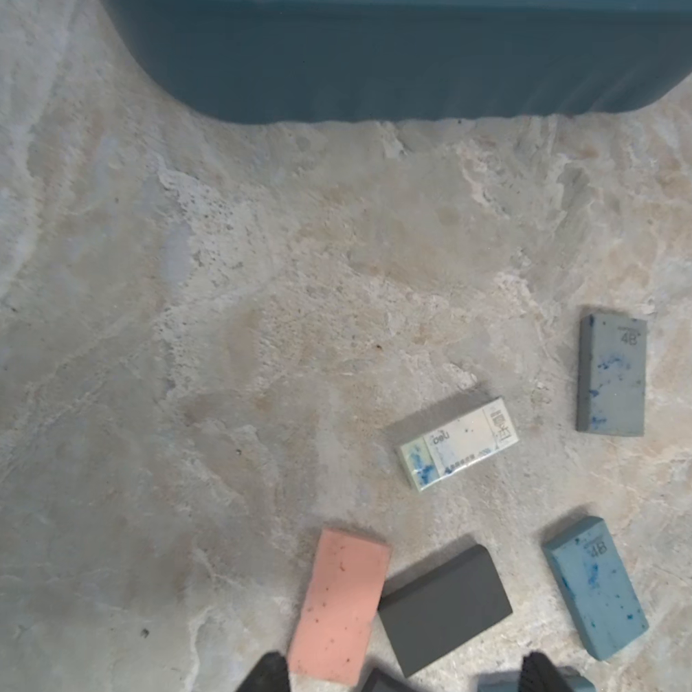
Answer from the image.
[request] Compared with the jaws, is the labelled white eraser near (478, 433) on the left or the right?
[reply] Right, as far as I can tell.
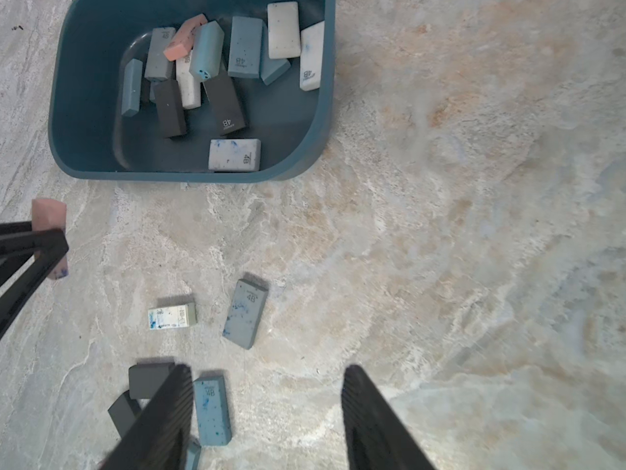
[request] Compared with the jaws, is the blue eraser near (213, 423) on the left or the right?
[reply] Left, as far as I can tell.
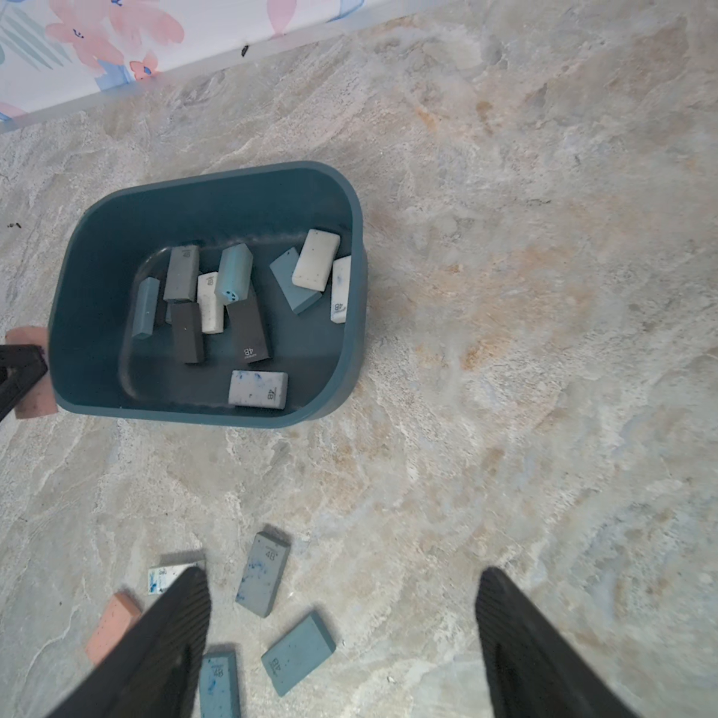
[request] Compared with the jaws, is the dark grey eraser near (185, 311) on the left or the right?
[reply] Left, as far as I can tell.
